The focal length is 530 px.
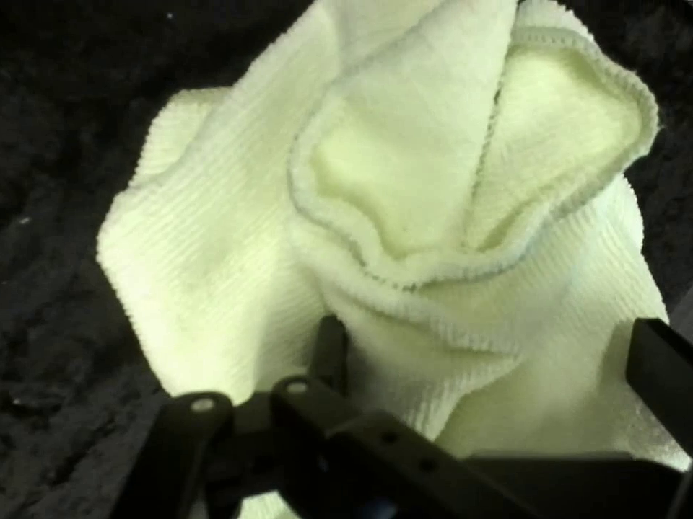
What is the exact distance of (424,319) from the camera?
139 millimetres

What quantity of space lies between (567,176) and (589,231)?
0.054ft

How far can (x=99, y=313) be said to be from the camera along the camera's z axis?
0.624 feet

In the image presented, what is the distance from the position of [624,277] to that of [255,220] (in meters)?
0.108

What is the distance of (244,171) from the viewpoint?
15.2cm

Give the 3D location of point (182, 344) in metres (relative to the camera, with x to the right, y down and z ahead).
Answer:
(-0.049, 0.026, 0.164)

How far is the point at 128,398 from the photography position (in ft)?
0.661

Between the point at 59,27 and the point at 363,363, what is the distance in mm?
133

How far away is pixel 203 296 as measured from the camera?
0.161m

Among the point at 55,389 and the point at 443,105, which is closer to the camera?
the point at 443,105

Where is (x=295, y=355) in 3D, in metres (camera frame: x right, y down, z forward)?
(-0.015, 0.028, 0.158)

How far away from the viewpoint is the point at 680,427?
12.6 cm

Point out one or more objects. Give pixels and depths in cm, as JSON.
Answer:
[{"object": "yellow-green cloth", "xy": [207, 244], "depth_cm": 15.6}]

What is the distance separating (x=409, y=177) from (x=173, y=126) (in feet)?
0.250

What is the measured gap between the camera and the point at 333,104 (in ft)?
0.441

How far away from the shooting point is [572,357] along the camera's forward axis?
0.490 feet

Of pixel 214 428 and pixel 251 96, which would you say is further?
pixel 251 96

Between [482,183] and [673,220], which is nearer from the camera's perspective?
[482,183]
